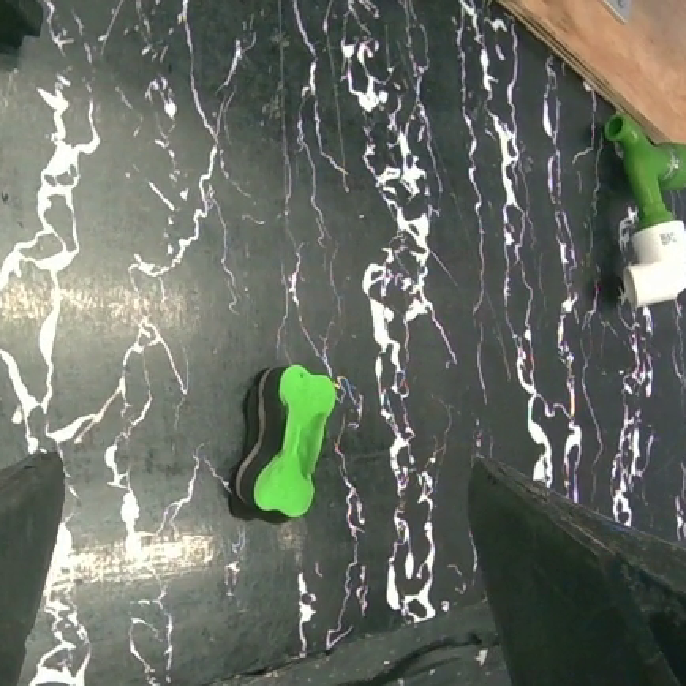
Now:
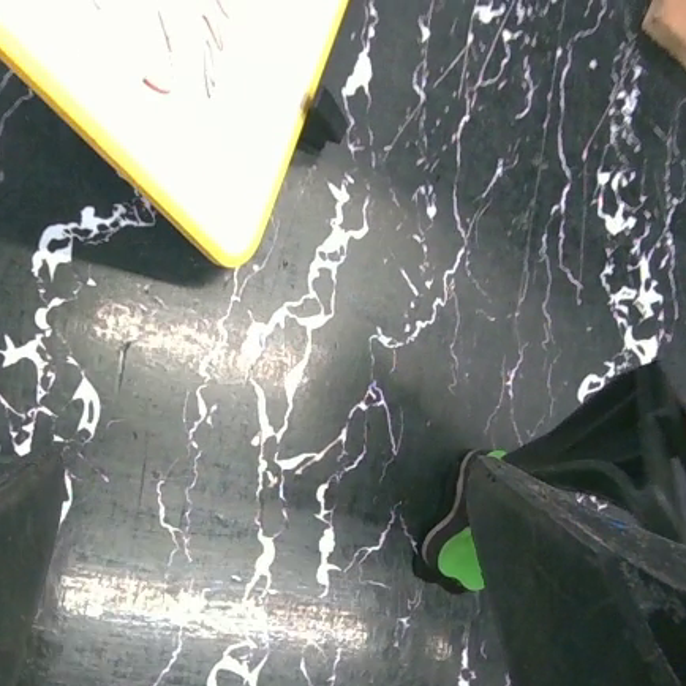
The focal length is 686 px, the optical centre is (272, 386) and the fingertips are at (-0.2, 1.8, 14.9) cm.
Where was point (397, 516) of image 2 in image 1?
[202, 459]
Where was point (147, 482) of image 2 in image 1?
out of view
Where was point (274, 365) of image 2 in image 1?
[19, 324]
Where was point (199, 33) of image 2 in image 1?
out of view
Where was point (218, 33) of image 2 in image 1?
out of view
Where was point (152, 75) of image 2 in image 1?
out of view
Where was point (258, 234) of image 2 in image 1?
out of view
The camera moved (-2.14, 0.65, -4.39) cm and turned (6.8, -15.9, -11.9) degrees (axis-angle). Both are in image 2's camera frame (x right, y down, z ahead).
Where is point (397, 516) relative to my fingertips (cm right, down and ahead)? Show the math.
Match in image 1: (202, 459)
Lens distortion: small
With the camera's turn undone = (202, 459) rotated by (-6.8, 15.9, 11.9) degrees = (370, 547)
Parallax in y = 547 - 516 = 31 px
Pixels from centre = 547 - 386 = 161 px
Depth = (focal length · move down - pixels from centre · move ahead) / parallax = (686 · 0.65 - 161 · (-4.39)) / 31 = (445.9 - (-706.79)) / 31 = 1152.69 / 31 = 37.2 cm
Right of the camera = (x - centre x) · depth / focal length = (397 - 272) · 37.2 / 686 = 6.8 cm
Down from the camera = (y - centre y) · depth / focal length = (516 - 386) · 37.2 / 686 = 7.0 cm
From the fingertips = (right, down, depth) - fingertips = (6.8, 7.0, 37.2) - (-0.2, 1.8, 14.9) = (7.0, 5.2, 22.3) cm
If I closed now, would that point be between the fingertips? no
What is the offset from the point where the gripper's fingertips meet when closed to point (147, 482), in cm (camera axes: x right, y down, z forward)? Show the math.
Match in image 1: out of view, so can't triangulate
Depth ≈ 32.9 cm
Right of the camera = (x - centre x) · depth / focal length = (147 - 272) · 32.9 / 686 = -6.0 cm
Down from the camera = (y - centre y) · depth / focal length = (482 - 386) · 32.9 / 686 = 4.6 cm
From the fingertips = (right, down, depth) - fingertips = (-6.0, 4.6, 32.9) - (-0.2, 1.8, 14.9) = (-5.8, 2.8, 18.0) cm
If I closed now, would that point be between the fingertips? no
